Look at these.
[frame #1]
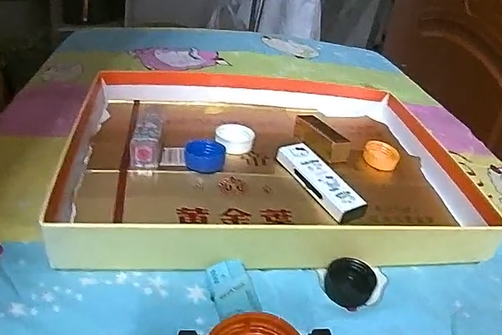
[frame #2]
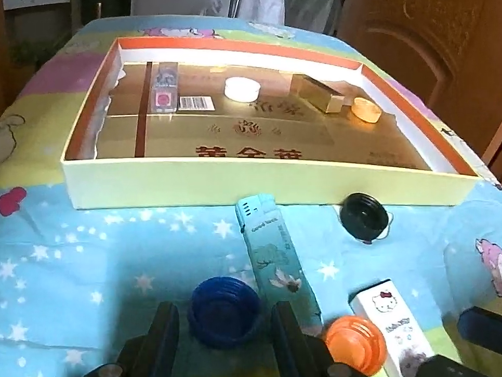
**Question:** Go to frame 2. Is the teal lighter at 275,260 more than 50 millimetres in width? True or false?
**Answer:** false

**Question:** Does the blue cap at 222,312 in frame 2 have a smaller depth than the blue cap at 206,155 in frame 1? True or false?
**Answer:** true

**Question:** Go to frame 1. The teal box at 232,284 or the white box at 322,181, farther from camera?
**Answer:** the white box

